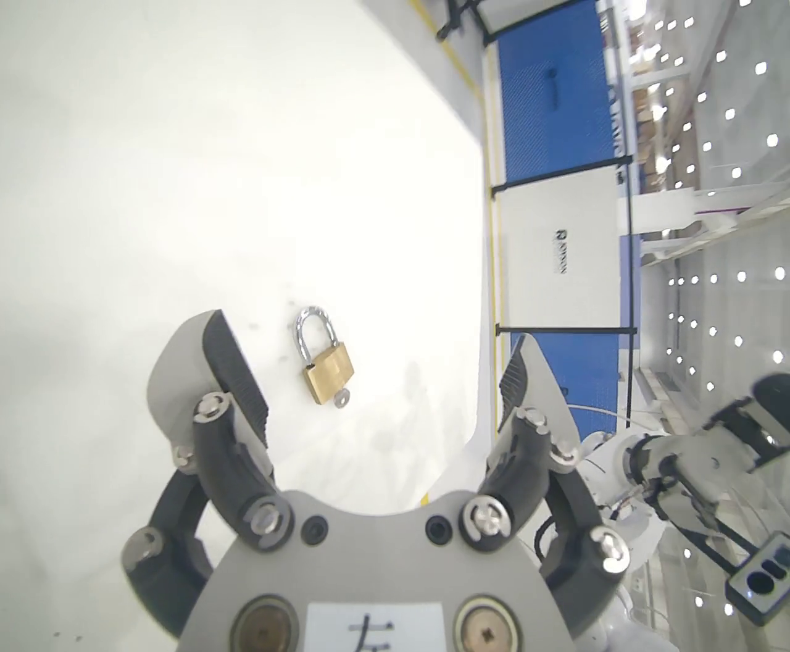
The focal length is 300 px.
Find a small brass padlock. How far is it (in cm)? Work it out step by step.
Position in the image: (327, 367)
Endpoints: (305, 364), (346, 348)
Apparent size = √((346 − 305)² + (364 − 348)²) = 44 px
Real size ≈ 4.0 cm
Depth = focal length × real size / apparent size = 300 × 4.0 / 44 = 27.3 cm
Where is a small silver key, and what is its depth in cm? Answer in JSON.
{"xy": [339, 400], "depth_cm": 27.9}
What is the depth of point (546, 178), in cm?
277.1
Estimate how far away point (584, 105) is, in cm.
251.9
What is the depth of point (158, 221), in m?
0.154
